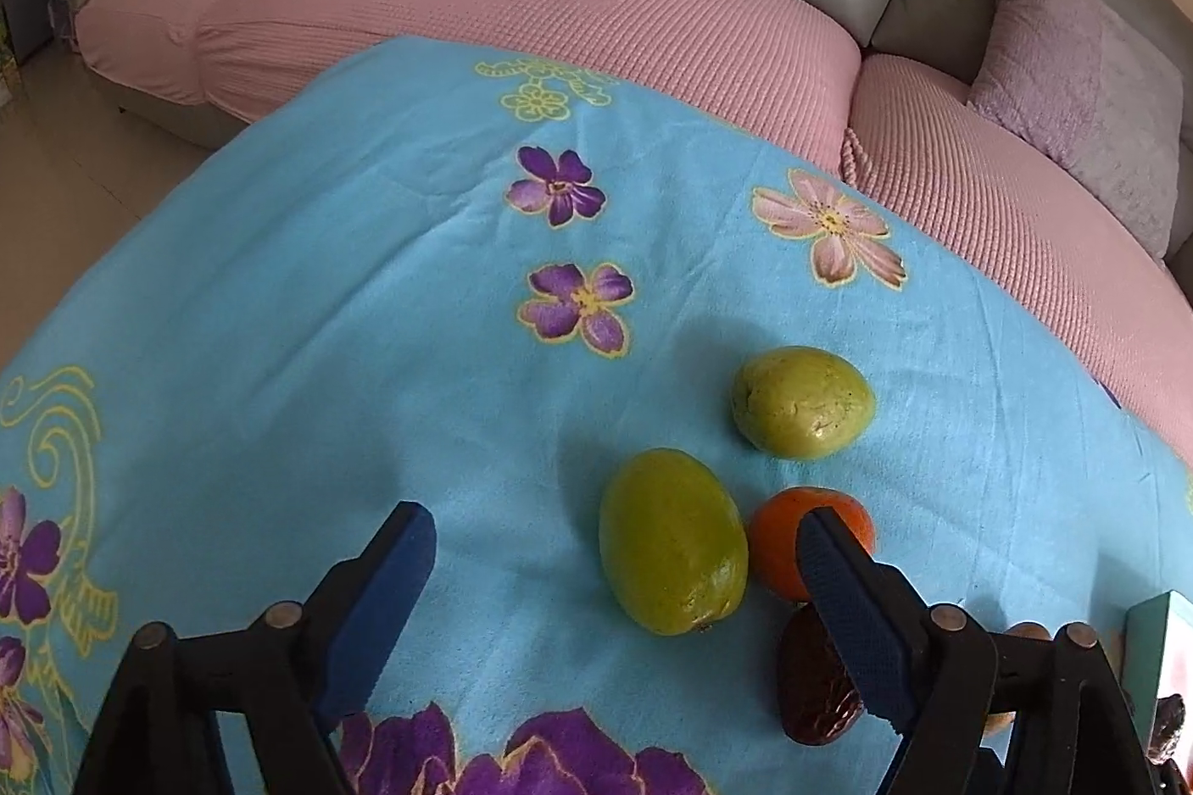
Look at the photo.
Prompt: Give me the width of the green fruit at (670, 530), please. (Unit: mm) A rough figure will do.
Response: Approximately 38 mm.

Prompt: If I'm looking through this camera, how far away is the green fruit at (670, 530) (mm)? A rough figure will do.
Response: Approximately 123 mm.

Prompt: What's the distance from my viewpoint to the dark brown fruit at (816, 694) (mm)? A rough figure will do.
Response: Approximately 112 mm.

